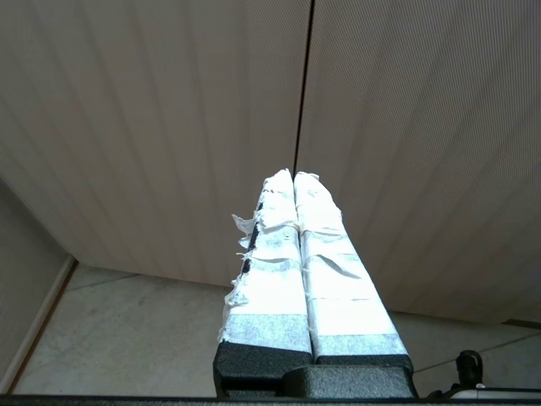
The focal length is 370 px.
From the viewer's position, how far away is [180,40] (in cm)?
32.0

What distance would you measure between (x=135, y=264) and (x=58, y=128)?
1.211 feet

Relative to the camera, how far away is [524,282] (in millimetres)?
576

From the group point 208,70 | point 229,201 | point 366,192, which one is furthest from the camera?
point 229,201

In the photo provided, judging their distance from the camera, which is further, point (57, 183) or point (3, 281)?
point (3, 281)

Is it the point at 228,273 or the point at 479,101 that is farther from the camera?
the point at 228,273

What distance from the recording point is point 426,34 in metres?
0.29

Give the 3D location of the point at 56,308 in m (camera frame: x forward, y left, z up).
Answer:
(0.790, 0.466, -0.230)

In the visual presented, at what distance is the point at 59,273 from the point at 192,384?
381 mm

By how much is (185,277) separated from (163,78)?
19.31 inches

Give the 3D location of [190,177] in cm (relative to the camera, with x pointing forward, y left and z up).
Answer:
(47.9, 10.3, 3.2)

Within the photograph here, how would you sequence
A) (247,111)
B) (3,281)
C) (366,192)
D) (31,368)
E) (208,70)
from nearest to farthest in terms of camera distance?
(208,70) → (247,111) → (366,192) → (3,281) → (31,368)

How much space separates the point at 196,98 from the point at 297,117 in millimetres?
102

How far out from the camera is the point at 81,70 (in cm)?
36.4

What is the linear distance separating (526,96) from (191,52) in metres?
0.29

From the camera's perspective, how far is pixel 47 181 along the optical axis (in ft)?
1.77

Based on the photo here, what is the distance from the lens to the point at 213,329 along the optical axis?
2.515ft

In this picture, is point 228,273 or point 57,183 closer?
point 57,183

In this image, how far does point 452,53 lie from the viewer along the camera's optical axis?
297 millimetres

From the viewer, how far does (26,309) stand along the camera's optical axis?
27.88 inches

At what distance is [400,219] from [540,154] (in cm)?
16.8

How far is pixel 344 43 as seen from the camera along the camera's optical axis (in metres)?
0.30

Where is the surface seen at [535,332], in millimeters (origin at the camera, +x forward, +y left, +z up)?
(770, -546, -268)
